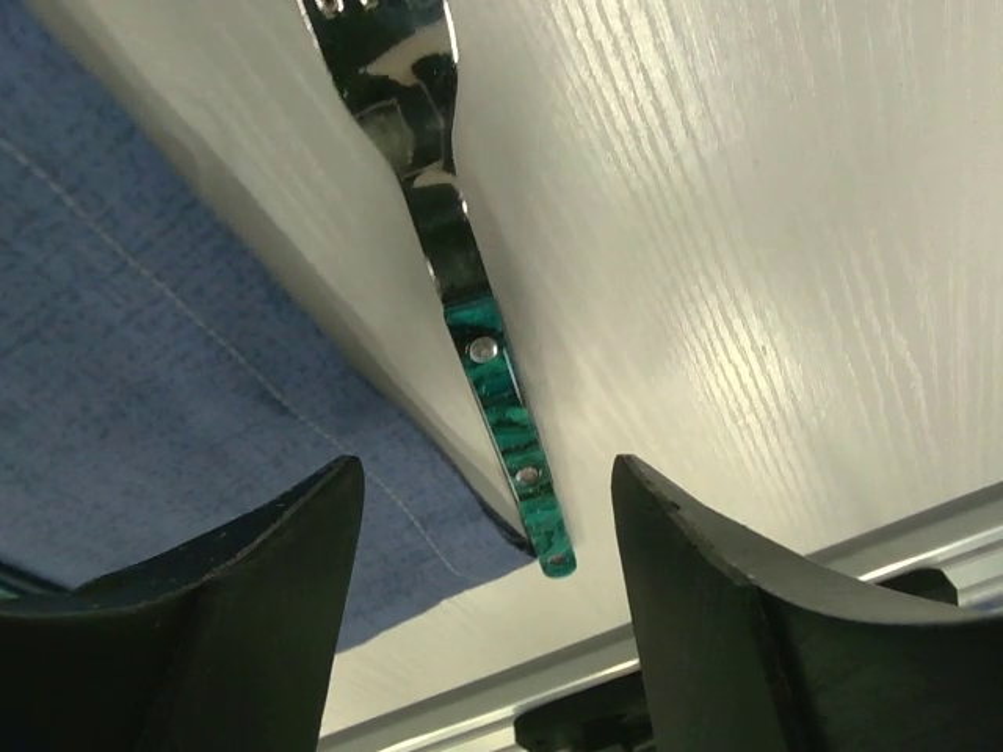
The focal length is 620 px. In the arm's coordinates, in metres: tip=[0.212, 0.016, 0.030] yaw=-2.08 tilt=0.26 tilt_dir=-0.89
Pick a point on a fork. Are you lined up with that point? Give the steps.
Fork: pixel (387, 50)
Going straight down, the gripper lands at: (481, 431)
Error right in the picture ≈ -0.017 m
Error up in the picture ≈ 0.088 m
Picture right, in the arm's axes = (cos(yaw), sin(yaw)) = (cos(-2.08), sin(-2.08)) = (-0.487, -0.873)
Picture up, in the arm's axes = (-sin(yaw), cos(yaw)) = (0.873, -0.487)
Move = error right × picture right + error up × picture up = -0.017 × (-0.487, -0.873) + 0.088 × (0.873, -0.487) = (0.085, -0.028) m
Goal = tip + move = (0.212, 0.016) + (0.085, -0.028) = (0.297, -0.012) m
Length of the move = √(0.085² + (-0.028)²) = 0.089 m
Lined up (within 0.02 m)? 0.089 ≥ 0.02, so no
